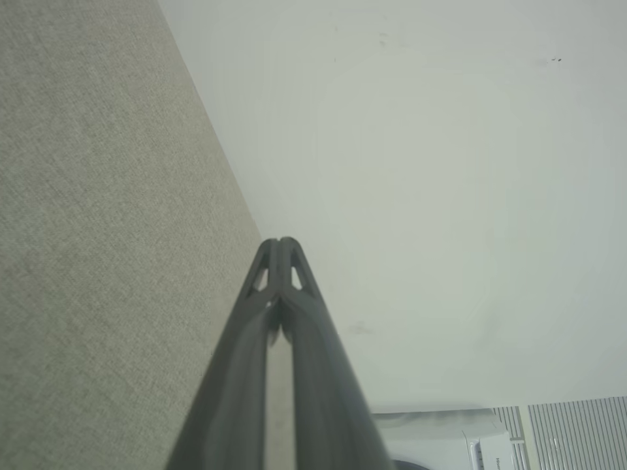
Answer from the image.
Q1. point [219, 107] further from lens than point [236, 205]
Answer yes or no.
A1. yes

Q2. Point [223, 196] or point [580, 301]: which one is nearer the camera? Tell me briefly.
A2. Looks like point [223, 196].

Q3. Where along the depth axis is point [522, 225], counting from the camera? Tell me briefly.
A3. Roughly 73.5cm.

